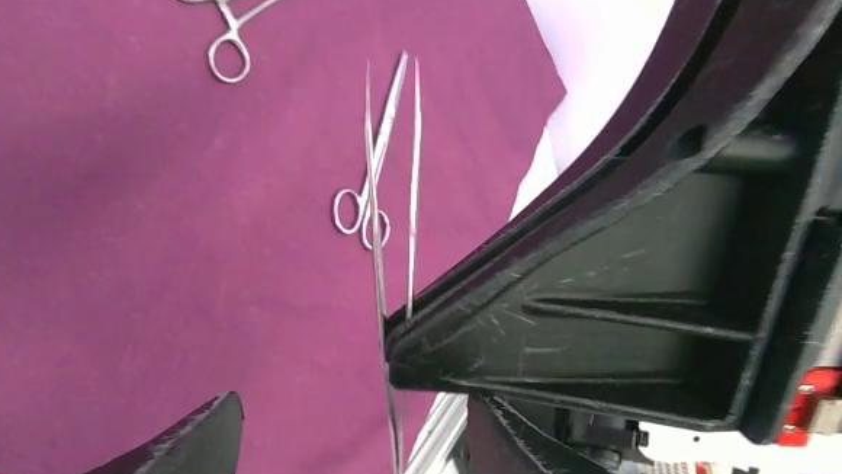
The axial distance from the jaws to the cloth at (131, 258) is 0.123 m.
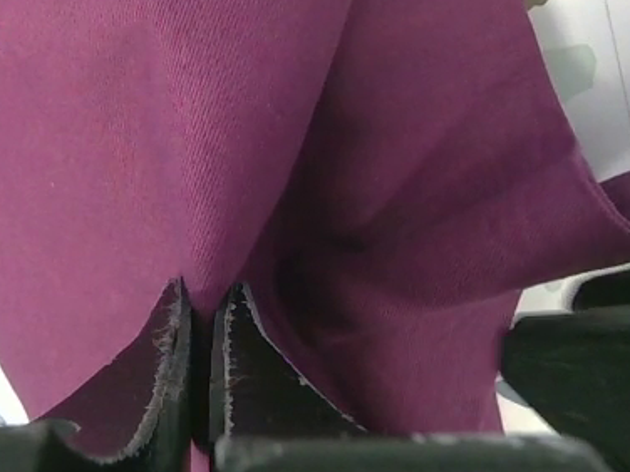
The axial distance from the jaws to the cloth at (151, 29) is 0.035 m.
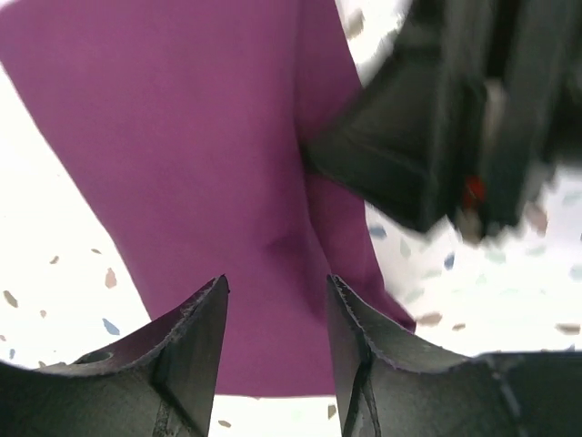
The axial distance from the jaws to the cloth at (176, 106) is 0.108 m.
